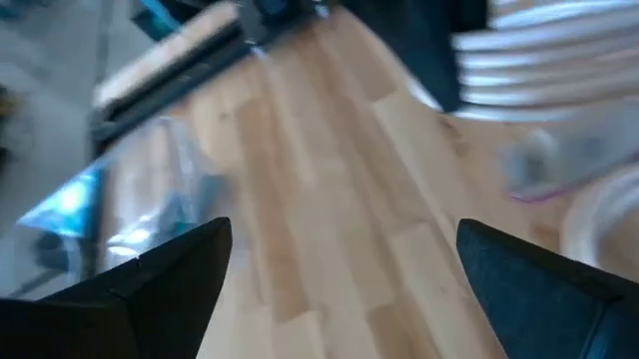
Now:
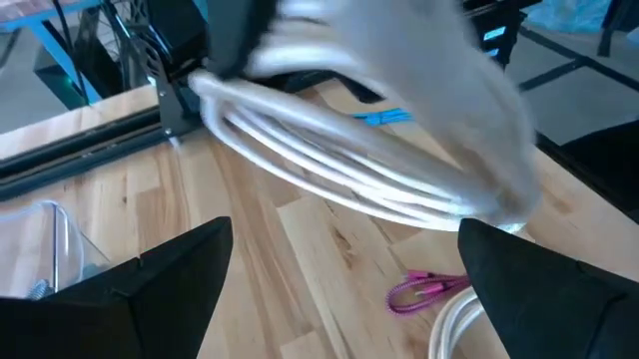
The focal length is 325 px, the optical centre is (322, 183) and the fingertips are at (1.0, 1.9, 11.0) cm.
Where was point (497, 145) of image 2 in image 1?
out of view
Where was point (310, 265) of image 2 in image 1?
[413, 155]
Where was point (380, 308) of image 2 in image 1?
[499, 195]
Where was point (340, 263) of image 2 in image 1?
[449, 153]
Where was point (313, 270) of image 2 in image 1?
[417, 161]
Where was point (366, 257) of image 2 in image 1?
[480, 145]
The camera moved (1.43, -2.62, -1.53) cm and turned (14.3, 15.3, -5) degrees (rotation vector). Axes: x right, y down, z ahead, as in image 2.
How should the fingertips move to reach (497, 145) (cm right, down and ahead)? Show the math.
Match in image 1: out of view, so can't triangulate
Estimated depth ≈ 10.1 cm
Right of the camera = (x - centre x) · depth / focal length = (497 - 322) · 10.1 / 325 = 5.4 cm
Down from the camera = (y - centre y) · depth / focal length = (145 - 183) · 10.1 / 325 = -1.2 cm
Offset = (right, down, depth) - fingertips = (5.4, -1.2, 10.1) - (1.0, 1.9, 11.0) = (4.4, -3.1, -0.9) cm
Between the fingers? no
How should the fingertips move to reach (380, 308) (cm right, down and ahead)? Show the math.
Match in image 1: (499, 195)
Lens distortion: small
Without the rotation = (499, 195) rotated by (-14.3, -15.3, 5) degrees = (399, 285)
Shift in y = 285 - 308 = -23 px
Pixels from centre = 285 - 183 = 102 px
Depth = (focal length · move down - pixels from centre · move ahead) / shift = (325 · (-2.62) - 102 · (-1.53)) / (-23) = (-851.5 - (-156.06)) / (-23) = -695.44 / (-23) = 30.2 cm
Right of the camera ≈ 5.5 cm
Down from the camera ≈ 11.8 cm
Offset = (right, down, depth) - fingertips = (5.5, 11.8, 30.2) - (1.0, 1.9, 11.0) = (4.5, 9.9, 19.2) cm
Between the fingers? no
